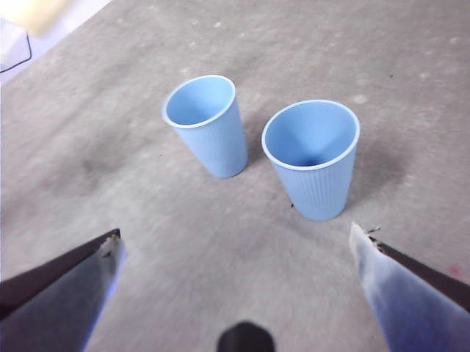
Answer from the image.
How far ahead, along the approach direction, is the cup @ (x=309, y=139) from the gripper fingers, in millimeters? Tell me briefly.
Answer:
The cup @ (x=309, y=139) lies ahead of the gripper tips, along the gripper axis, by 210 millimeters.
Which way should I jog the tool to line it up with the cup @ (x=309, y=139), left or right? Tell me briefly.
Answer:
To center on the cup @ (x=309, y=139), the arm must translate right.
